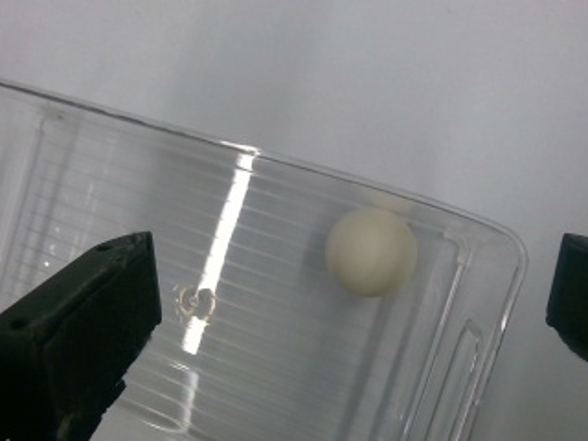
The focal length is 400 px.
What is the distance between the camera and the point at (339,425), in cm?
The camera is 21.2 centimetres from the point at (339,425).
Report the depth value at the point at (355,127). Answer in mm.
Maybe 210 millimetres.
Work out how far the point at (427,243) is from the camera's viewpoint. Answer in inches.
About 8.0 inches from the camera.
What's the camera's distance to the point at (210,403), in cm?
Roughly 22.8 centimetres from the viewpoint.
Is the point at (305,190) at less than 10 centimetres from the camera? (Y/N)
N.
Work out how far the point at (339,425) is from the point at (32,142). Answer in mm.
Somewhere around 246 millimetres.
